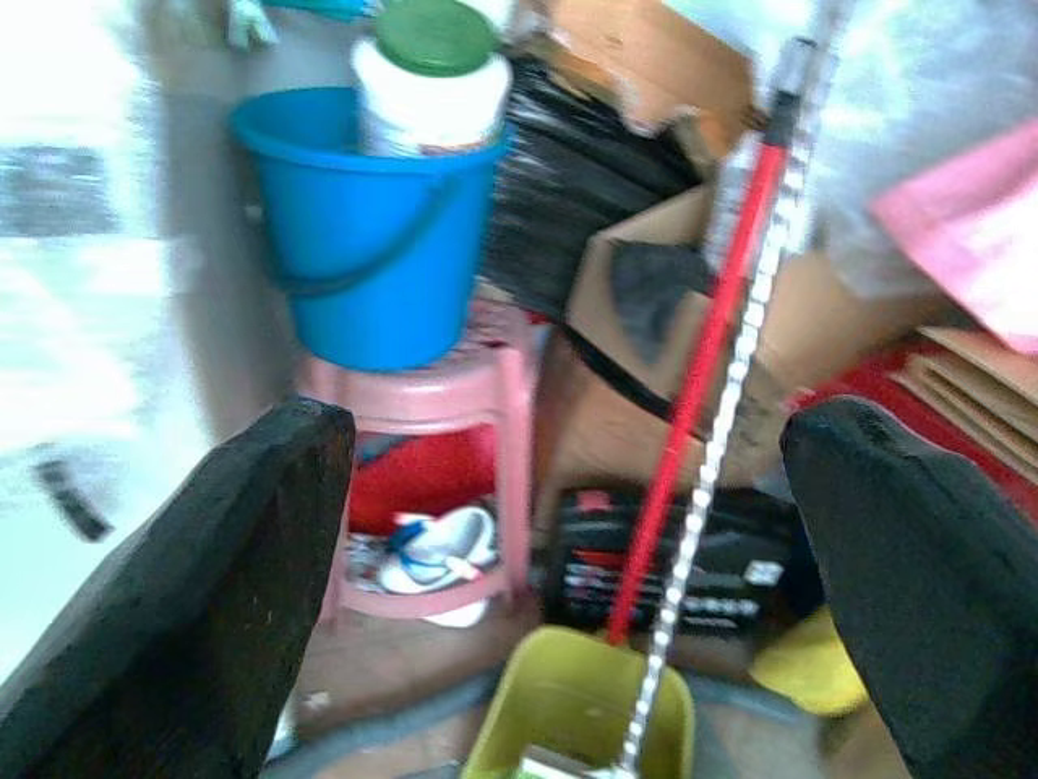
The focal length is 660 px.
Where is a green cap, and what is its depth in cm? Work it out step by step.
Location: (432, 67)
Edges: (375, 38), (500, 38)
Size in the image = 500 - 375 = 125 px
Physical size ≈ 10.9 cm
Distance = focal length · physical size / size in the image = 660 · 10.9 / 125 = 57.6 cm
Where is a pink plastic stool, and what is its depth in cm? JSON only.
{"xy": [432, 416], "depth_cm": 75.1}
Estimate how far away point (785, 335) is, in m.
0.65
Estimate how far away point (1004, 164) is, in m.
0.53
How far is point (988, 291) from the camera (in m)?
0.47
